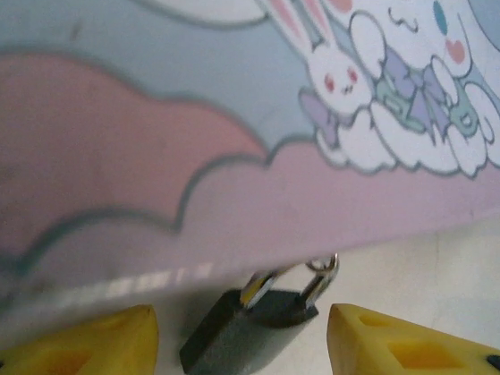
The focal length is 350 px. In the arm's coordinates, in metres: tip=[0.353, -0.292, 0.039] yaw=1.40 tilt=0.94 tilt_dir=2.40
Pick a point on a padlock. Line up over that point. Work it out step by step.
Padlock: at (236, 334)
Going straight down, the gripper lands at: (242, 322)
Gap right in the image ≈ 0.000 m
Gap up in the image ≈ -0.003 m
Image right, in the arm's axes = (cos(yaw), sin(yaw)) = (cos(1.40), sin(1.40)) = (0.170, 0.985)
Image up, in the arm's axes = (-sin(yaw), cos(yaw)) = (-0.985, 0.170)
Move = gap right · image right + gap up · image up = 0.000 · (0.170, 0.985) + (-0.003) · (-0.985, 0.170) = (0.003, -0.001) m
Goal = tip + move = (0.353, -0.292) + (0.003, -0.001) = (0.356, -0.293) m
Distance to move = √(0.003² + (-0.001)²) = 0.003 m
Lined up before the move (within 0.02 m)? 0.003 < 0.02, so yes
